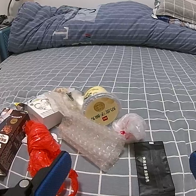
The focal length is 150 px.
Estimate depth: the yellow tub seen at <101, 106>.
About 30.3 cm.
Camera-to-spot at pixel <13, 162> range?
About 25.7 cm.
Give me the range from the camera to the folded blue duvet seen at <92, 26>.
About 86.4 cm.
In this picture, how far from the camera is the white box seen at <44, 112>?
About 31.9 cm.
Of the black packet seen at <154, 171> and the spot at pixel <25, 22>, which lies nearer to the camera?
The black packet seen at <154, 171>.
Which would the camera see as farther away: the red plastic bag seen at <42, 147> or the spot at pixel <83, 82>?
The spot at pixel <83, 82>.
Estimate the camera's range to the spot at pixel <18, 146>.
About 28.4 cm.
